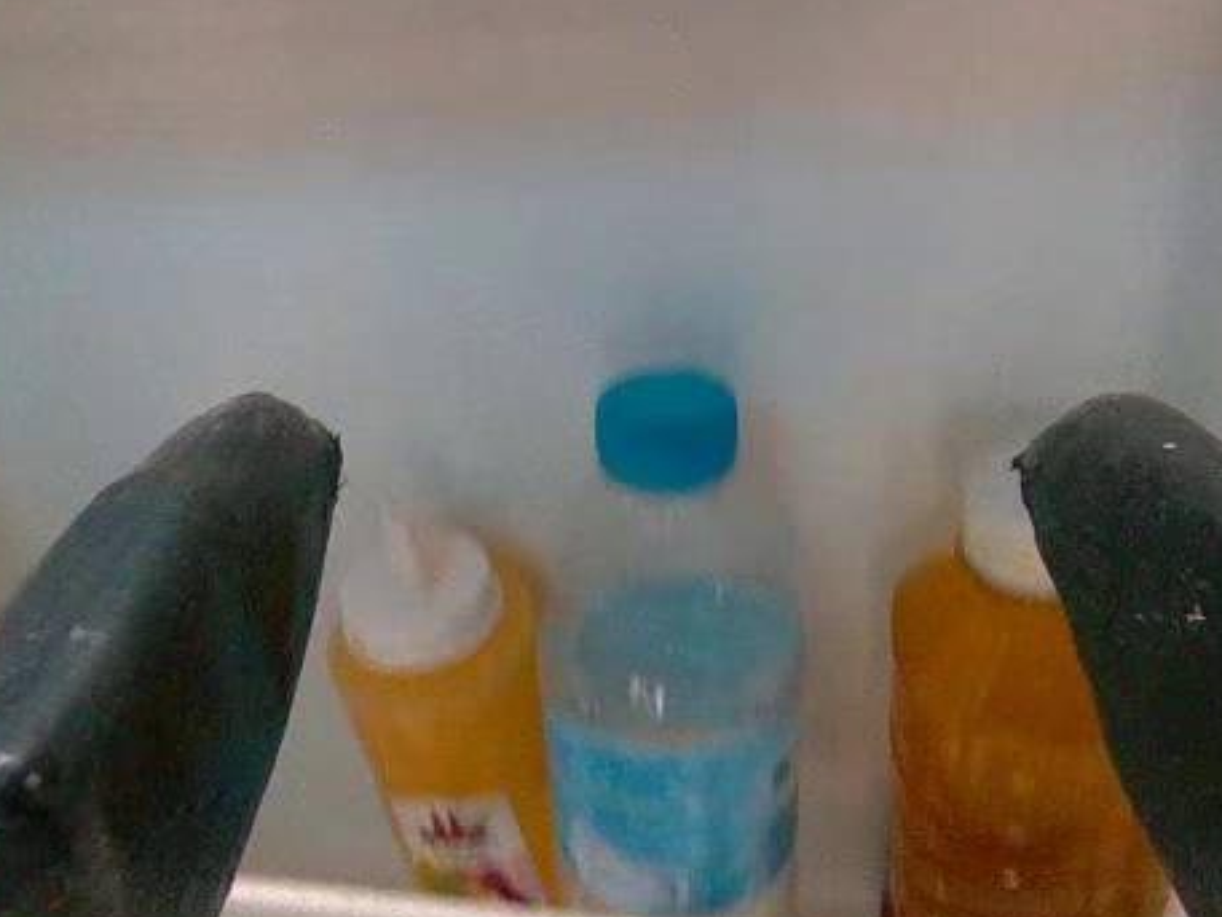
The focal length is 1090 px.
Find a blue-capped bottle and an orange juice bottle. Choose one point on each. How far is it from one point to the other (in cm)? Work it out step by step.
Blue-capped bottle: at (673, 636), depth ~ 24.0 cm
Orange juice bottle: at (1019, 851), depth ~ 23.5 cm
Offset across the image ~ 8.8 cm
Depth offset = 24.0 - 23.5 = 0.5 cm
Total distance = sqrt(offset across the image**2 + depth offset**2) = sqrt(8.8**2 + 0.5**2) = 8.8 cm
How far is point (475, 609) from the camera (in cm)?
26.4
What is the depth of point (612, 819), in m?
0.244
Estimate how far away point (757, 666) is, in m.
0.240
